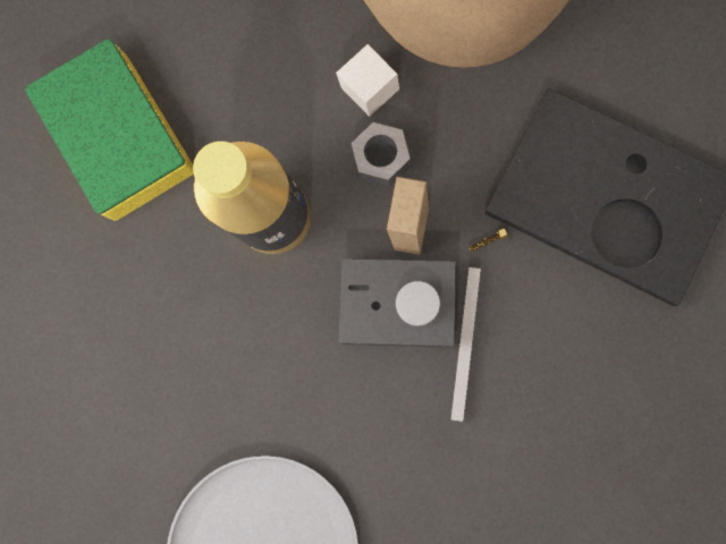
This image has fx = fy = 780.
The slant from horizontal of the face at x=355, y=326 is 0 deg.
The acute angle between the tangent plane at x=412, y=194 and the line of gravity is 90 deg.
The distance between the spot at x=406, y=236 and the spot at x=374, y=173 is 3 inches.
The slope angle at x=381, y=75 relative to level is 0 deg.
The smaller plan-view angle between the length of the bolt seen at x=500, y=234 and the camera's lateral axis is 26 deg.
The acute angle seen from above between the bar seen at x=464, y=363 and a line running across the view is 82 deg.
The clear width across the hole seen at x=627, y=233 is 2 inches.
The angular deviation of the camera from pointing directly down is 9 deg.
